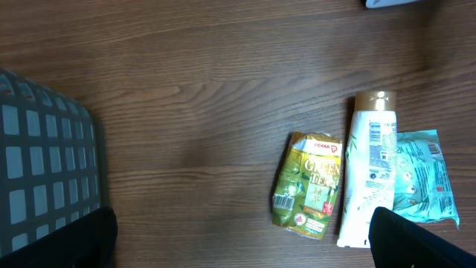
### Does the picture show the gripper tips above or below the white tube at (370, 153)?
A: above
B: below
B

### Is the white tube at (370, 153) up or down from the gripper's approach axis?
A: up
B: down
B

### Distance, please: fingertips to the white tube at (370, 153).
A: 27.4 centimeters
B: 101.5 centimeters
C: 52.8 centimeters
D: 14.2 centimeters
A

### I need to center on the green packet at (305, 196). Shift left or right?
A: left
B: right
B

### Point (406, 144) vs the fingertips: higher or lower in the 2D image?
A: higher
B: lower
A

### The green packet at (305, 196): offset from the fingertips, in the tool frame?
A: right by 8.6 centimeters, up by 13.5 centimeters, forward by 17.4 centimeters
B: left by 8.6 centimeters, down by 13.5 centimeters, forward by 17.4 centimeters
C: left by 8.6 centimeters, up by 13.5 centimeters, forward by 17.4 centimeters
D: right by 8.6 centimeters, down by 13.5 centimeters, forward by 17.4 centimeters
D

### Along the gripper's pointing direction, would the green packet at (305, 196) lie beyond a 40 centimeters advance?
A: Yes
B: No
B

